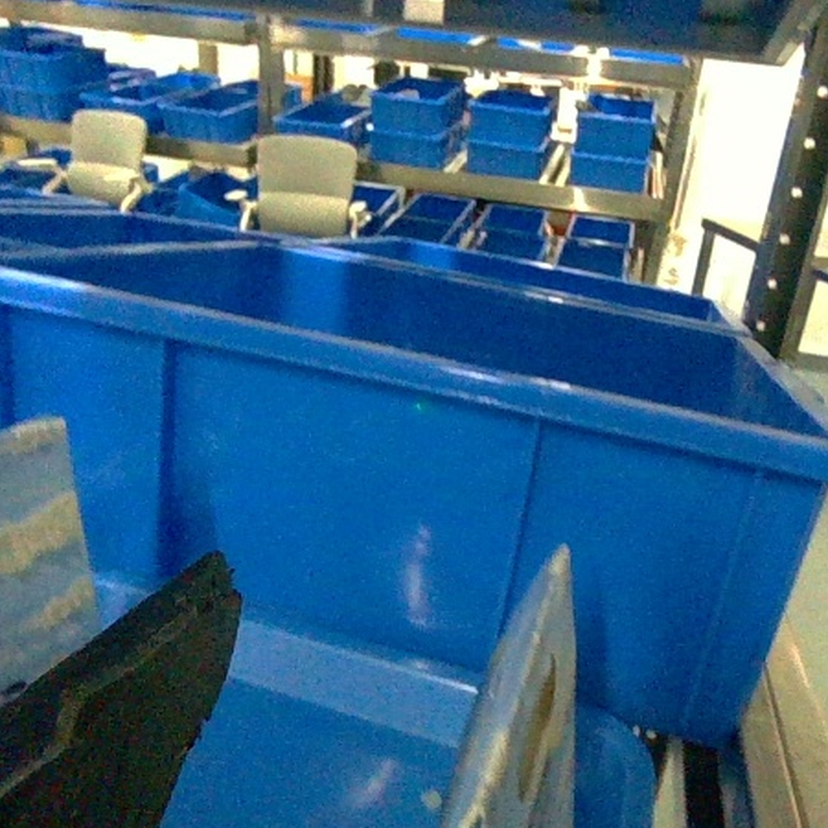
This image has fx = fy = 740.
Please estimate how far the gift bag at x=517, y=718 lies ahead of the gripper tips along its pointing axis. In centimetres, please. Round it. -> 3cm in the pointing direction.
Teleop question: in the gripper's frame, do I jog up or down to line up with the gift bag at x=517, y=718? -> Shift down.
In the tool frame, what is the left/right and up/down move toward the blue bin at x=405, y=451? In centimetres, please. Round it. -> You'd move 5cm to the left and 12cm down.
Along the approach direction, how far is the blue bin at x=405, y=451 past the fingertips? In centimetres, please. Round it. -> About 22cm, forward only.
